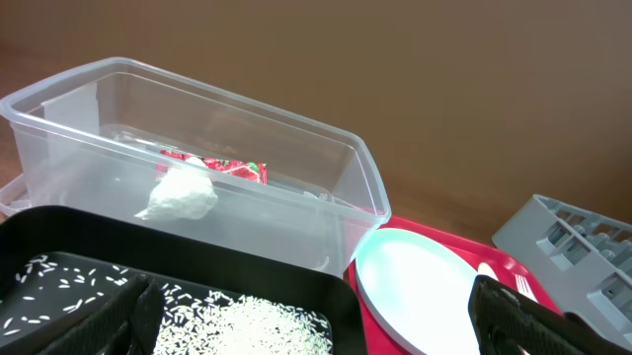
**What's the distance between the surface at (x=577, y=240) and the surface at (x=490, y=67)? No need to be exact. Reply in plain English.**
31 centimetres

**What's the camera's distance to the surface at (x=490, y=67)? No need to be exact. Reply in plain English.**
About 56 centimetres from the camera.

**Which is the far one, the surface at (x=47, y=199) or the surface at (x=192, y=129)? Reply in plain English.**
The surface at (x=192, y=129).

